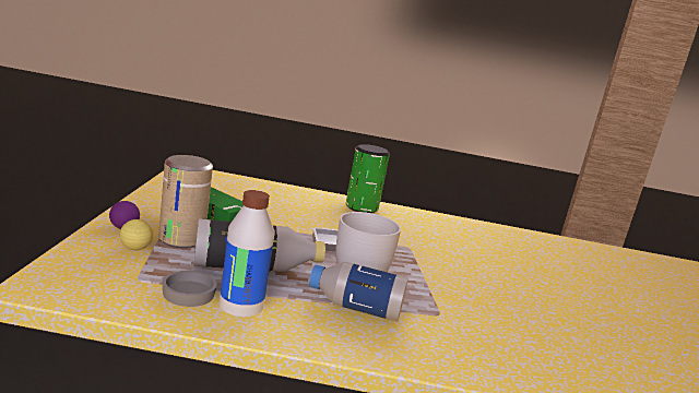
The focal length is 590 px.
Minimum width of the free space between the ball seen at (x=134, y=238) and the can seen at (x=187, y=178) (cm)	1.7
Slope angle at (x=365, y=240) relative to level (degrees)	89
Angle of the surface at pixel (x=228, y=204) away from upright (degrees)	89
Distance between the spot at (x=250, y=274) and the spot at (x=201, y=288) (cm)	8.8
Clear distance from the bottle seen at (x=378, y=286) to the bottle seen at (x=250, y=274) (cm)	5.8
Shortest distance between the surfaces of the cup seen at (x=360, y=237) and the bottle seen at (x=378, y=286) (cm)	1.3
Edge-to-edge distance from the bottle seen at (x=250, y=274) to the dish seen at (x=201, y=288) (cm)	0.6
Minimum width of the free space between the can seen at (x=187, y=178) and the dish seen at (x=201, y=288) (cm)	9.9
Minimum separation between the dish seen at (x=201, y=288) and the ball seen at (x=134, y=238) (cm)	9.4
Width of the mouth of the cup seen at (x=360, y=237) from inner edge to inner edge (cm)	8.1
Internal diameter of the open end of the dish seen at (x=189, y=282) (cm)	5.6
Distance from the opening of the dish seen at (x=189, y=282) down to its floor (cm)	1.2
